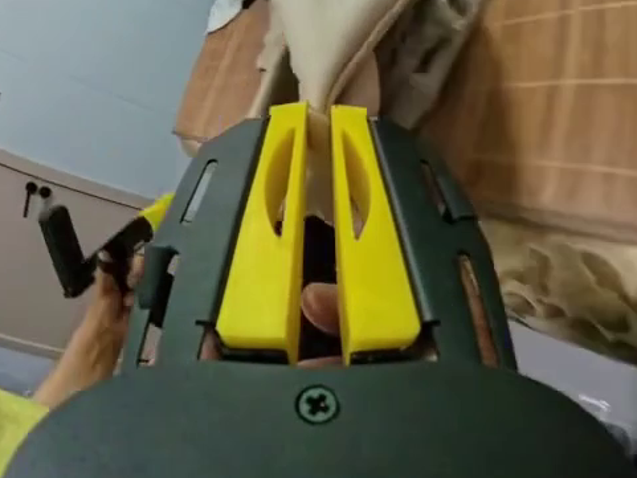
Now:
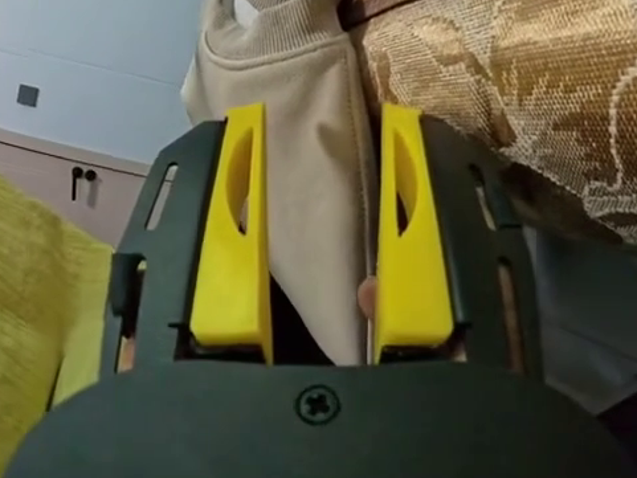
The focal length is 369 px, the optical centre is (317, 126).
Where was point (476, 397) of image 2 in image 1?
on the gripper
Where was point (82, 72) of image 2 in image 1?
[52, 80]
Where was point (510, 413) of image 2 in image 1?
on the gripper
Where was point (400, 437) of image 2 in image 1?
on the gripper
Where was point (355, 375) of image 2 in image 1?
on the gripper
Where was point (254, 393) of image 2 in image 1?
on the gripper
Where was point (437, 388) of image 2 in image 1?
on the gripper
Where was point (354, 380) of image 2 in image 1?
on the gripper
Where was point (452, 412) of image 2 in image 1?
on the gripper
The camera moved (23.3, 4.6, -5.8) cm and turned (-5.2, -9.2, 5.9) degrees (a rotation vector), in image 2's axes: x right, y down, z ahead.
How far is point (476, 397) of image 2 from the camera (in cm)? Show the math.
In image 1: it moves with the camera, so can't triangulate
Estimated depth ≈ 4.4 cm
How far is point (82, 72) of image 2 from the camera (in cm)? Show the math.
In image 1: (52, 80)
Lens distortion: too large to triangulate
Estimated depth ≈ 198.5 cm
